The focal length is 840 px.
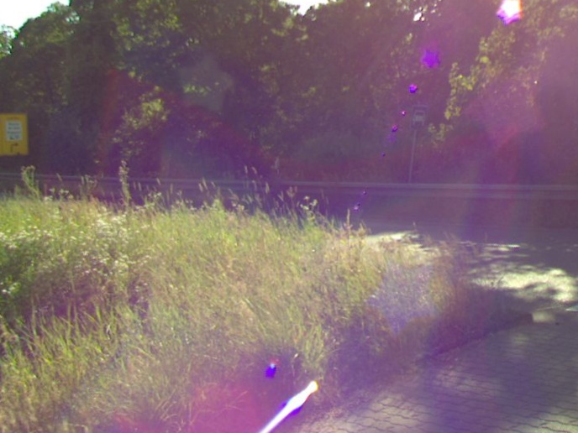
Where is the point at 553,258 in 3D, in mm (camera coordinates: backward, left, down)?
(-10936, -3523, 539)

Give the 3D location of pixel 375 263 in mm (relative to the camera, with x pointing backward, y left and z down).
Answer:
(-6140, -643, 336)

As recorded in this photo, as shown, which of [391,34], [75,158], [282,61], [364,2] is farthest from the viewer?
[364,2]

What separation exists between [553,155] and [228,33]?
13451 mm

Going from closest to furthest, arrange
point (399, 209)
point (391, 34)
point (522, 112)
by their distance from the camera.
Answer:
point (522, 112) → point (399, 209) → point (391, 34)

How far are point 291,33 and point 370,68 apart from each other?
2557 centimetres

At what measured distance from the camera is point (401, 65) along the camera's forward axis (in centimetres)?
5430

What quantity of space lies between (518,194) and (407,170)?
5.53 metres

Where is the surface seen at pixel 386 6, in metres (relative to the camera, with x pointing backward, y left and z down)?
(-54.93, -6.52, -13.64)

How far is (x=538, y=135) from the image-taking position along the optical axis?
1832 cm

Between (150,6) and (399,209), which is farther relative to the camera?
(150,6)

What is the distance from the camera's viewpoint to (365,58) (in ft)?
178

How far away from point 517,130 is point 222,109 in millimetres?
14484

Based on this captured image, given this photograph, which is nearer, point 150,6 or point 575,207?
point 575,207

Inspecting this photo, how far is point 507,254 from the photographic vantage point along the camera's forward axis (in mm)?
11582

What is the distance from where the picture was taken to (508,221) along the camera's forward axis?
1748 centimetres

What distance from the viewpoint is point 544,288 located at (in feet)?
27.7

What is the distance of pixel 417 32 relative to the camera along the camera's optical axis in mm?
54366

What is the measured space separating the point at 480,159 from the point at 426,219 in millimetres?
1830

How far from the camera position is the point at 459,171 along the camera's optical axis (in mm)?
19336

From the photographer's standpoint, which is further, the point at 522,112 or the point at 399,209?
the point at 399,209

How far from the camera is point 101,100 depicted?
51.9 m

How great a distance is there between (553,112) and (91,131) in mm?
29637
